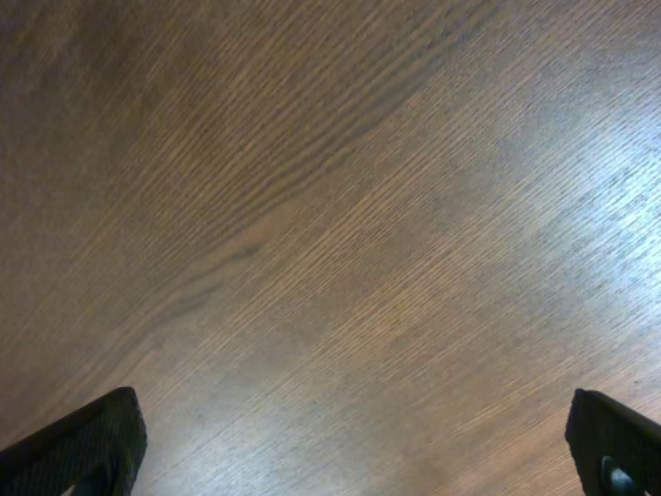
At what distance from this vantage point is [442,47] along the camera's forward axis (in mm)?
205

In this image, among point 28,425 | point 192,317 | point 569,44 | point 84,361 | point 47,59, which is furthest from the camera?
point 28,425

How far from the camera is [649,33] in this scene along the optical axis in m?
0.193

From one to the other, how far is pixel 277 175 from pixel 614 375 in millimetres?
241

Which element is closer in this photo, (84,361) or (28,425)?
(84,361)

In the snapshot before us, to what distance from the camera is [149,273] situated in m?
0.270

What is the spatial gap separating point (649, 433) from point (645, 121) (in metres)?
0.196

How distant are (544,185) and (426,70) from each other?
0.280 ft

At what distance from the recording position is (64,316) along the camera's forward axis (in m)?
0.288

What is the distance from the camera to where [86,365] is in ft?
0.994

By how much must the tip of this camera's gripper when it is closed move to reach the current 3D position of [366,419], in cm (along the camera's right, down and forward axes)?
(1.9, 8.2, 20.7)

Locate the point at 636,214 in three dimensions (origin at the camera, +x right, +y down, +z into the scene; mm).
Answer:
(164, -18, 227)

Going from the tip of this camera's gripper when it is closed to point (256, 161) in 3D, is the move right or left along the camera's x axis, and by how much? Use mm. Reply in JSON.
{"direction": "left", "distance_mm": 44}

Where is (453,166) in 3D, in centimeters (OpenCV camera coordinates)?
(6.4, -4.2, 22.6)

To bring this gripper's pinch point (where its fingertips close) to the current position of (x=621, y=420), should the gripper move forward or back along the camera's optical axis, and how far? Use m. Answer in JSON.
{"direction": "back", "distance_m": 0.020}

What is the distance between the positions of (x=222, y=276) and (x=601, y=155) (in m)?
0.215

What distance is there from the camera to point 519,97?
21.0 cm

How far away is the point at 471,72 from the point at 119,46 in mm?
169

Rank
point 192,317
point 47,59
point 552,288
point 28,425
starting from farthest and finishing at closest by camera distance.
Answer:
point 28,425 → point 192,317 → point 552,288 → point 47,59

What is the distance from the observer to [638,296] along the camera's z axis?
0.246 m

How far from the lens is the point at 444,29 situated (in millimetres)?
201

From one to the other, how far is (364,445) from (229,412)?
0.096 metres

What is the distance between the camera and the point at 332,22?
0.205 m

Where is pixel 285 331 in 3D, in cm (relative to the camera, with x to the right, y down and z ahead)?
(-2.7, 5.1, 27.8)

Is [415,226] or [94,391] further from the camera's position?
[94,391]

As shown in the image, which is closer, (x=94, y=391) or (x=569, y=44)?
(x=569, y=44)

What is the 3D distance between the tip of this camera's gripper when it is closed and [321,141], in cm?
16.0
